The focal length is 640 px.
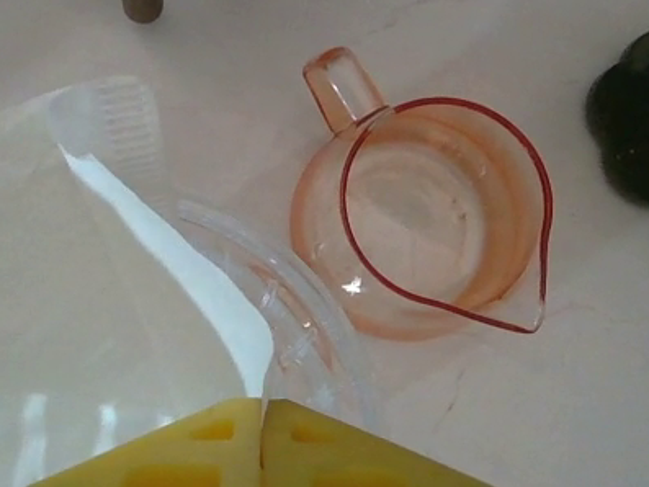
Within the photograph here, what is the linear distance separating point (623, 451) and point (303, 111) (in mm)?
217

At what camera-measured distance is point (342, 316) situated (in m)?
0.306

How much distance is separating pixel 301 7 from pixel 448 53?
0.078 m

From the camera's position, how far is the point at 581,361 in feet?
1.038

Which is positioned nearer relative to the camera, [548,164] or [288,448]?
[288,448]

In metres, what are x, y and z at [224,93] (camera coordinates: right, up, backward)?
(-0.050, 0.074, -0.313)

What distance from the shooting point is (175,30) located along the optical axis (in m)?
0.313

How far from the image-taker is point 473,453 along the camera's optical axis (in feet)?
1.008

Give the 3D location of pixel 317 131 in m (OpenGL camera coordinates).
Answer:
(-0.004, 0.055, -0.315)

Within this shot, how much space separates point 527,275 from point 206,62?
0.187 meters

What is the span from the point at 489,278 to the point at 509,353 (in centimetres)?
3.6

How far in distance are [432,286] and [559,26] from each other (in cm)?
14.8

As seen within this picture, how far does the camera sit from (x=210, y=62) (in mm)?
313

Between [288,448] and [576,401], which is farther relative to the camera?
[576,401]

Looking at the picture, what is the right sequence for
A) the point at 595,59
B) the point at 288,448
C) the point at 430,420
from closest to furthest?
1. the point at 288,448
2. the point at 430,420
3. the point at 595,59

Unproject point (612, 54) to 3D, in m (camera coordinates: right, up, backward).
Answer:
(0.144, 0.096, -0.334)

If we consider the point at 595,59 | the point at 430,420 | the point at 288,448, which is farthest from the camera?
the point at 595,59

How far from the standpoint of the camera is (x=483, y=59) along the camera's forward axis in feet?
1.072

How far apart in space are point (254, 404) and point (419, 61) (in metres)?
0.267

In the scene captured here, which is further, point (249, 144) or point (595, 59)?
point (595, 59)

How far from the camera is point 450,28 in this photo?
12.87 inches

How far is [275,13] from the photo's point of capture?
1.047 feet

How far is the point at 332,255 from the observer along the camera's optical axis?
31.0cm
